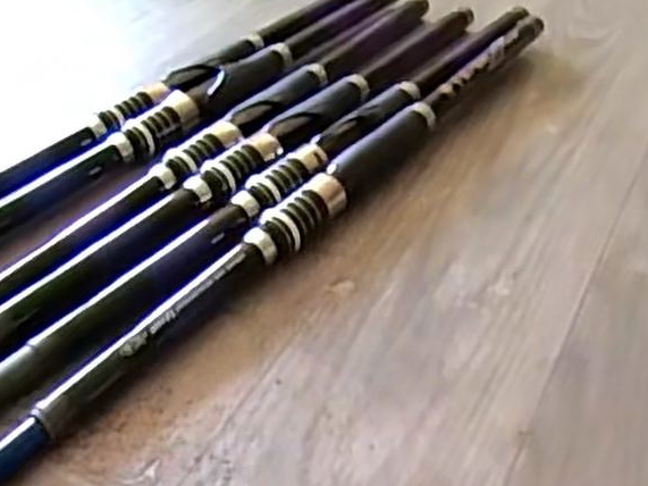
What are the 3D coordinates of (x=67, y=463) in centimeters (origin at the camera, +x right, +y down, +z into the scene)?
(-12.0, 10.3, 40.1)

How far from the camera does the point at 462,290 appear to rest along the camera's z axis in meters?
0.504

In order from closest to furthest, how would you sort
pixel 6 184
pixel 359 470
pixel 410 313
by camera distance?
pixel 359 470
pixel 410 313
pixel 6 184

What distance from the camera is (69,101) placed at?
71.7cm

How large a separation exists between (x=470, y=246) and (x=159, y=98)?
0.837ft

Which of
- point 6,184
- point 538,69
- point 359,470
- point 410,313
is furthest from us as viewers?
point 538,69

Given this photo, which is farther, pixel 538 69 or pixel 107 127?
pixel 538 69

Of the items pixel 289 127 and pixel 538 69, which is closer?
pixel 289 127

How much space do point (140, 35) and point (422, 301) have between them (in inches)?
17.57

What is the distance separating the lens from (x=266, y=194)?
0.532 metres

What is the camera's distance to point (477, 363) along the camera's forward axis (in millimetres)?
461

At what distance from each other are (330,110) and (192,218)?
147 mm

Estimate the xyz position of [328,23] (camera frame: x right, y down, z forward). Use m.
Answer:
(0.004, -0.188, 0.739)

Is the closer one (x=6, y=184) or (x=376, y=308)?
(x=376, y=308)

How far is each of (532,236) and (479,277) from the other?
5.3 centimetres

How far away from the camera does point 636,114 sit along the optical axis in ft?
2.171

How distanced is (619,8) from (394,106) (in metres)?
0.307

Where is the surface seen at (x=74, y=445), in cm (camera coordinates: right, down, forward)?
(-11.9, 9.6, 40.8)

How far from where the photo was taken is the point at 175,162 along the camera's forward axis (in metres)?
0.558

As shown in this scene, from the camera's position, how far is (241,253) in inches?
19.30

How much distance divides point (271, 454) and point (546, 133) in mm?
338

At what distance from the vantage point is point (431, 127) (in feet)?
2.003

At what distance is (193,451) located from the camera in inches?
16.21
